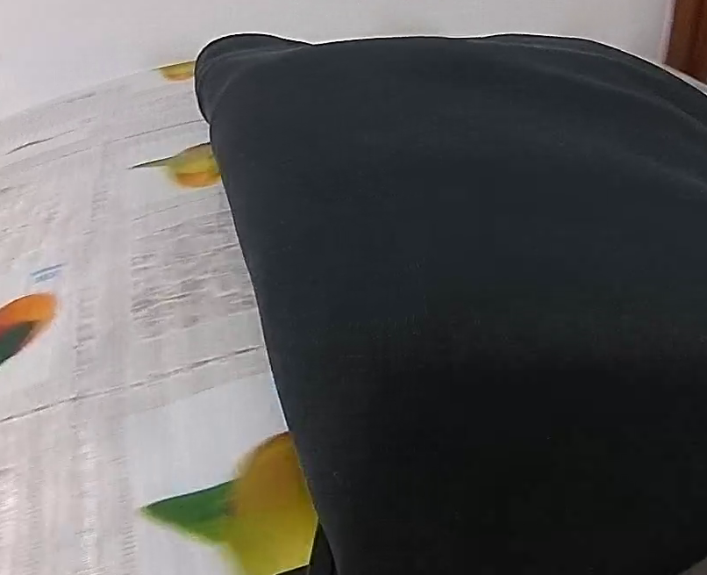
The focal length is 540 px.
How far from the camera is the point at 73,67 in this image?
45.9 centimetres

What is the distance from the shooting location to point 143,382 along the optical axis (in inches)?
6.98

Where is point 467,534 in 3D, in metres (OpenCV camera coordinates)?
(0.018, 0.038, 0.077)

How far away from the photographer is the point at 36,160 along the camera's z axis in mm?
348

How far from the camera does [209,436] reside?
15.9 centimetres

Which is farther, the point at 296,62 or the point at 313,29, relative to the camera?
the point at 313,29

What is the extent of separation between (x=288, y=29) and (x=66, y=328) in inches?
16.86

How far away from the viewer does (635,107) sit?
189mm

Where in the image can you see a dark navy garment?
(515, 325)

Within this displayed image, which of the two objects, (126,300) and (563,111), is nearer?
(563,111)

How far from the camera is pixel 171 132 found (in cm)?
35.5

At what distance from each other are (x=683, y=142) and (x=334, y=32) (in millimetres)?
441

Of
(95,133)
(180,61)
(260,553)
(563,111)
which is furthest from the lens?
(180,61)

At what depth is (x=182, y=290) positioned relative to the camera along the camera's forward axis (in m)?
0.217

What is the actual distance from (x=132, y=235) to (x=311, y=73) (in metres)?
0.118

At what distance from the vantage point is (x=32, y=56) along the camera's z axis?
1.428 feet

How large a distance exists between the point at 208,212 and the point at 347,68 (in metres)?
0.103

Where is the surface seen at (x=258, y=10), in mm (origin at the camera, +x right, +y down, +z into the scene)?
(-97, -288, 496)
